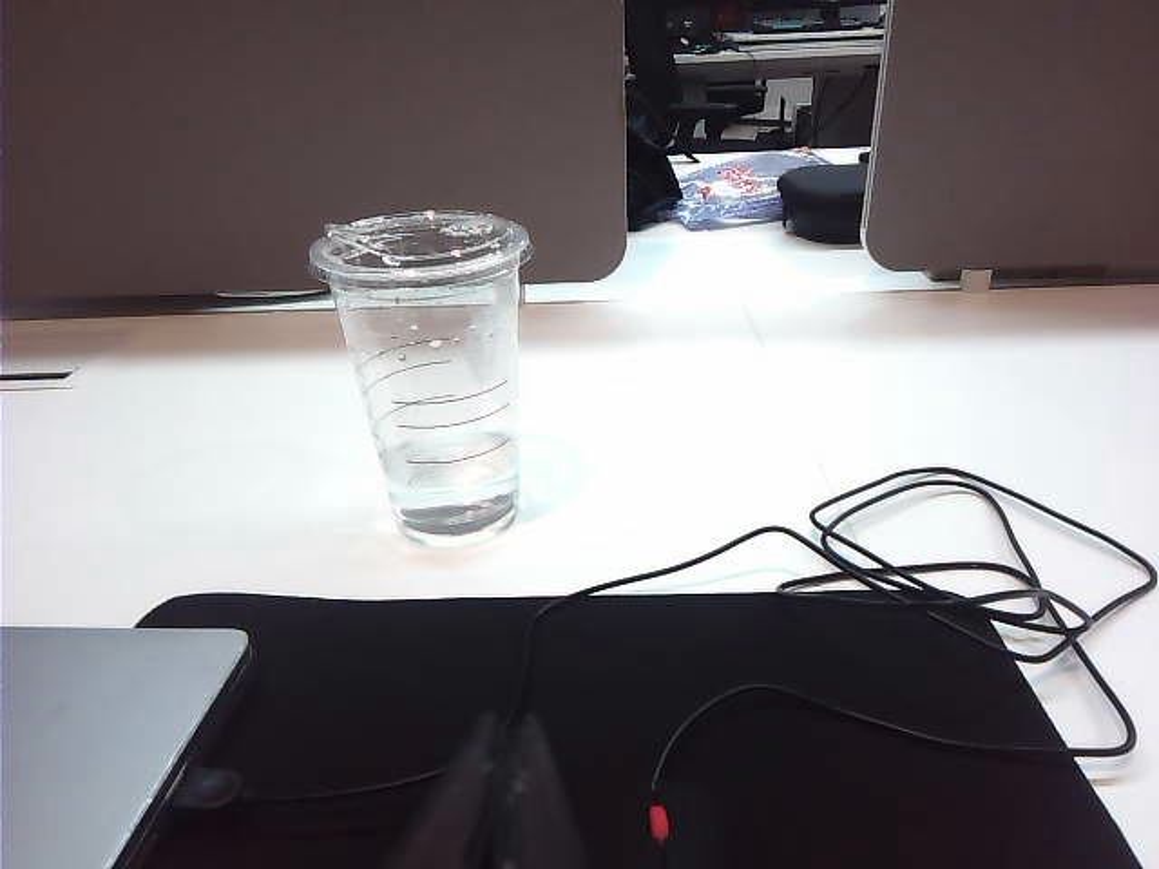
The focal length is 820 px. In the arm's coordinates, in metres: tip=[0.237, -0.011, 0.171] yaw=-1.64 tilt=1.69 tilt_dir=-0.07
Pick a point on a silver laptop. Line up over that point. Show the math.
Silver laptop: at (105, 706)
Where the gripper would land: below the image
Gap right in the image ≈ -0.164 m
Gap up in the image ≈ 0.144 m
Image right, in the arm's axes = (cos(yaw), sin(yaw)) = (cos(-1.64), sin(-1.64)) = (-0.069, -0.998)
Image up, in the arm's axes = (-sin(yaw), cos(yaw)) = (0.998, -0.069)
Move = gap right × image right + gap up × image up = -0.164 × (-0.069, -0.998) + 0.144 × (0.998, -0.069) = (0.155, 0.154) m
New position = tip + move = (0.237, -0.011) + (0.155, 0.154) = (0.392, 0.143) m
Length of the move = √(0.155² + 0.154²) = 0.218 m
Lined up to begin with (within 0.02 m)? 0.218 ≥ 0.02, so no
